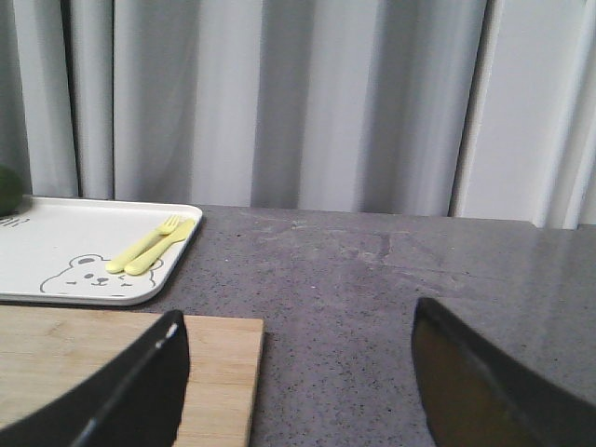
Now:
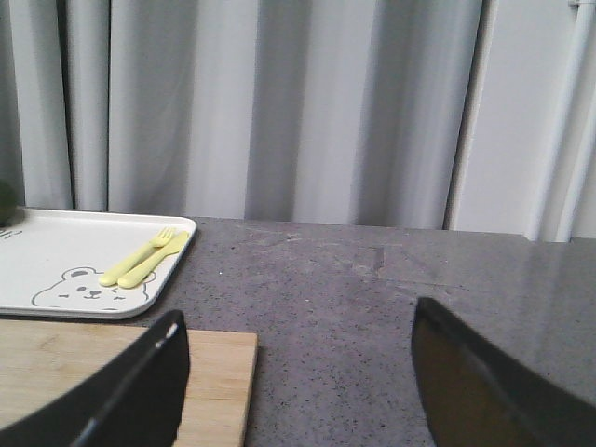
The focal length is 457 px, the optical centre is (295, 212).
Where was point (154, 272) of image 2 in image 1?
[160, 259]
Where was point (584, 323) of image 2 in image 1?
[591, 309]
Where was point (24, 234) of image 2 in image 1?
[31, 222]
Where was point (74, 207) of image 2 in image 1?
[81, 195]
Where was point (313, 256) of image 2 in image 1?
[319, 243]
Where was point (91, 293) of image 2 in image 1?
[99, 280]
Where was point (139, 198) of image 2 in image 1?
[145, 186]
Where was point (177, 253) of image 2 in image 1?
[183, 241]
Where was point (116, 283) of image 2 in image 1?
[123, 270]
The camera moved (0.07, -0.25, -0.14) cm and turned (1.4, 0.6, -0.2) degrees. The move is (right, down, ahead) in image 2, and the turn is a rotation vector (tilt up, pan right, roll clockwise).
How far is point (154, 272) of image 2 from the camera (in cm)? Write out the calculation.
Same point in image 1: (160, 259)
Lens distortion: small
Without the rotation = (160, 259) rotated by (-1.4, -0.6, 0.2) degrees = (154, 270)
Parallax in y = 270 - 272 = -2 px, too small to triangulate
Estimated depth ≈ 54.1 cm
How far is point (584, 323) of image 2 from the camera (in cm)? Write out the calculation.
Same point in image 1: (591, 309)
Lens distortion: small
Without the rotation = (591, 309) rotated by (-1.4, -0.6, 0.2) degrees = (585, 321)
Parallax in y = 321 - 323 = -2 px, too small to triangulate
Estimated depth ≈ 49.8 cm
